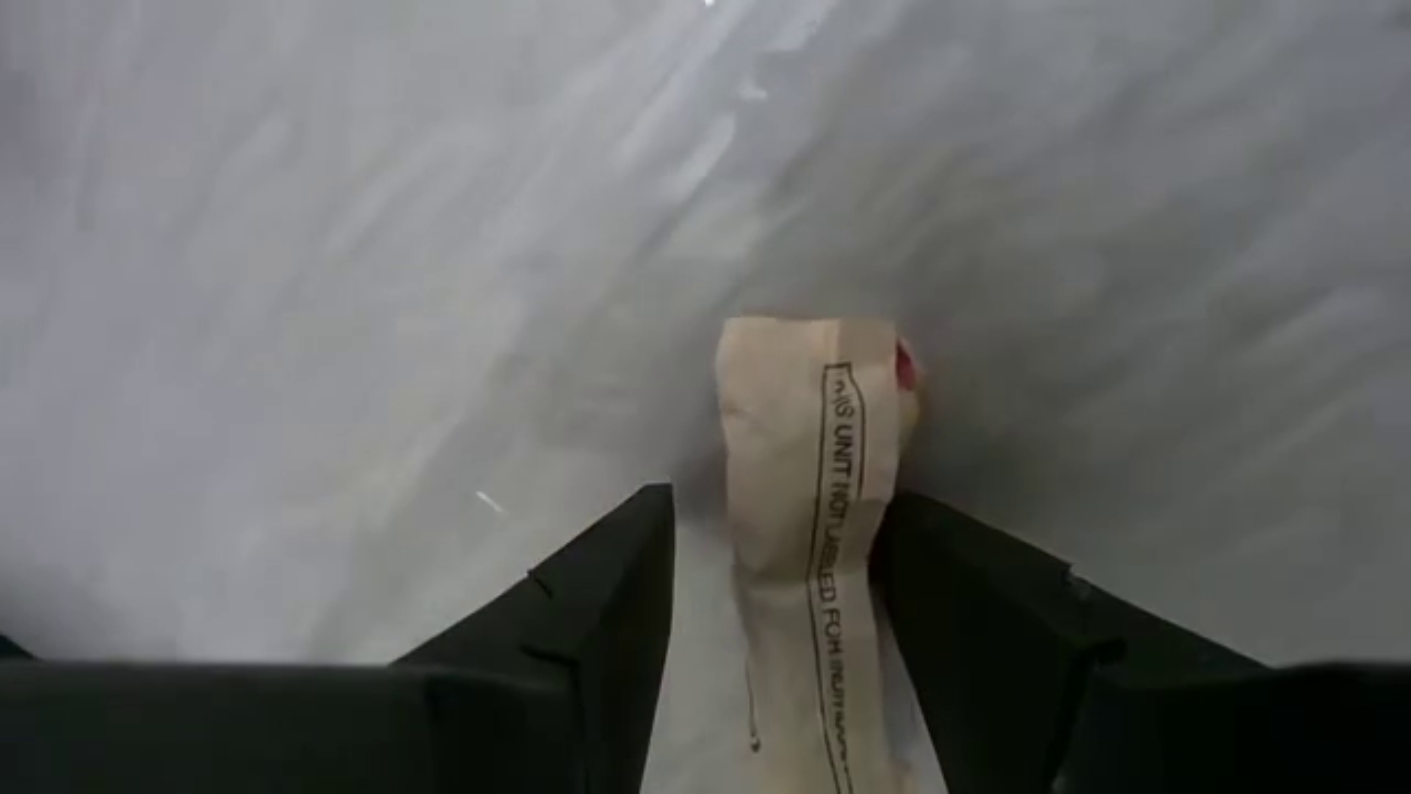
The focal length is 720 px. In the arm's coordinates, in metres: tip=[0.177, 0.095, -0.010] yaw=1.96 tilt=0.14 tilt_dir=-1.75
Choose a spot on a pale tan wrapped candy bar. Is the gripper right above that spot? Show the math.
Pale tan wrapped candy bar: at (803, 530)
Spot straight below the gripper: (777, 529)
Gap right in the image ≈ 0.004 m
Gap up in the image ≈ 0.006 m
Image right, in the arm's axes = (cos(yaw), sin(yaw)) = (cos(1.96), sin(1.96)) = (-0.379, 0.925)
Image up, in the arm's axes = (-sin(yaw), cos(yaw)) = (-0.925, -0.379)
Move = gap right × image right + gap up × image up = 0.004 × (-0.379, 0.925) + 0.006 × (-0.925, -0.379) = (-0.007, 0.001) m
New position = tip + move = (0.177, 0.095) + (-0.007, 0.001) = (0.170, 0.096) m
Distance to move = √((-0.007)² + 0.001²) = 0.007 m
Lined up (within 0.02 m)? 0.007 < 0.02, so yes
